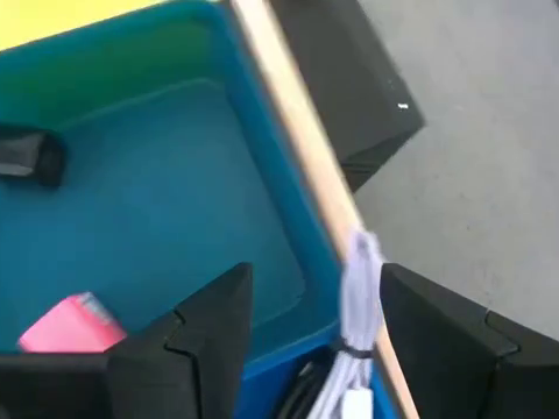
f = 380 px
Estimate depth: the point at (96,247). 9.1in
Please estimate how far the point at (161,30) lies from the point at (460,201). 43.2in
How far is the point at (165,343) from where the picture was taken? 2.4in
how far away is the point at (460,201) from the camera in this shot 44.2in
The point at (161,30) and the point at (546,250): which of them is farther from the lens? The point at (546,250)
